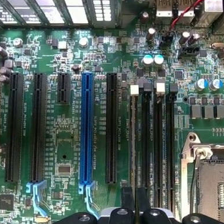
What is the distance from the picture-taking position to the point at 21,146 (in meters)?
0.20

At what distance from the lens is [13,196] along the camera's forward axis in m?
0.19

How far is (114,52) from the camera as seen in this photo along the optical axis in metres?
0.20

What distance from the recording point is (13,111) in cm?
19.3

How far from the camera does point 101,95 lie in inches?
7.80

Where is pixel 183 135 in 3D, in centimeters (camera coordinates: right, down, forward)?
(6.0, 1.9, 19.4)

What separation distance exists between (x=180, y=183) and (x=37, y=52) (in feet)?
0.54

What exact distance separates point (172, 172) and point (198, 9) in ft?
0.45

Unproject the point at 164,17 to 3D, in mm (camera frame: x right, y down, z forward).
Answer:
(44, -79, 189)

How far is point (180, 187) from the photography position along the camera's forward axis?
0.19 m

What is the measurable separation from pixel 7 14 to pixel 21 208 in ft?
0.52

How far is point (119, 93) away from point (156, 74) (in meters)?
0.04

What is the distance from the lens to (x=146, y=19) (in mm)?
194

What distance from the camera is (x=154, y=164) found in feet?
0.63

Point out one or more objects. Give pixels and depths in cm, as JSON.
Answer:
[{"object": "ram", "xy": [133, 140], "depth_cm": 19.3}]
